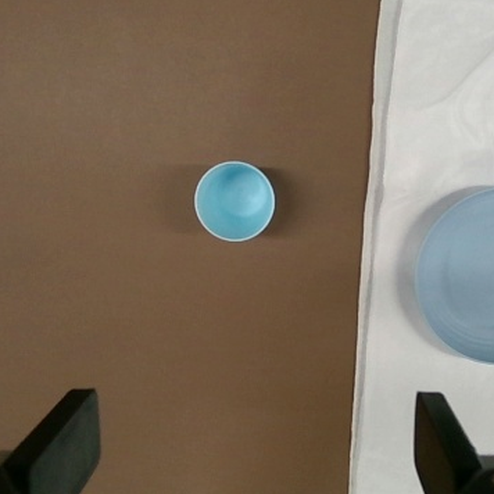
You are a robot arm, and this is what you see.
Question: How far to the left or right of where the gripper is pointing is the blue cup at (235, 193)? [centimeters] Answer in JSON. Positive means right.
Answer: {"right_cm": -5.0}

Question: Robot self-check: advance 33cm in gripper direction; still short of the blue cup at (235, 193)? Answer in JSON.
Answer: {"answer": true}

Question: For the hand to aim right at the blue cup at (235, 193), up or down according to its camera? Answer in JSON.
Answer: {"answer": "up"}

